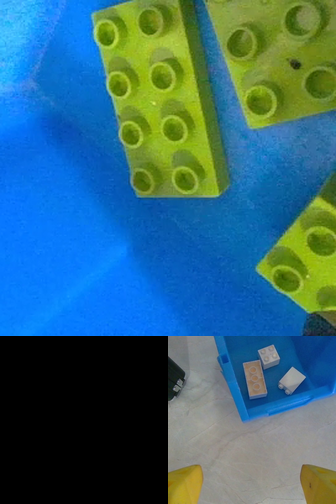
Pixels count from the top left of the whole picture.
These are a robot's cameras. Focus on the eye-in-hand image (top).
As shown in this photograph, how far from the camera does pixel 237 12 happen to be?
130 mm

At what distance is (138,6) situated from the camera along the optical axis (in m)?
0.144

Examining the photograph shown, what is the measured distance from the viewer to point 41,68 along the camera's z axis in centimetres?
18.1

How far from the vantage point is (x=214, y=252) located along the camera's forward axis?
172 millimetres

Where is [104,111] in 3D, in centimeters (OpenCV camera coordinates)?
(-2.3, -2.1, 17.5)

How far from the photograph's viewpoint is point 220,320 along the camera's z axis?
0.509 ft

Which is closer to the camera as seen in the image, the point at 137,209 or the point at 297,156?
the point at 297,156

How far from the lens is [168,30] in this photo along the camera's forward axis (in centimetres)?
14.3

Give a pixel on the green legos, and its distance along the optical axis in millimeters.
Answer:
(161, 94), 152 millimeters

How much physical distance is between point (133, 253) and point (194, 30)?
0.236 ft

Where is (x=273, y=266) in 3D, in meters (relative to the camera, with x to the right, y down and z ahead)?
(0.029, 0.027, 0.138)

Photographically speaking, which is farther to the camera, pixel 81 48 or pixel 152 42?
pixel 81 48

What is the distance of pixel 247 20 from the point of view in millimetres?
129

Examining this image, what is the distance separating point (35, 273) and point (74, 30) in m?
0.086

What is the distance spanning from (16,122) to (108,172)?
37 mm

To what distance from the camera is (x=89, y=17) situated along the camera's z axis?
0.164 m

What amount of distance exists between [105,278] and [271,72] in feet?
0.248
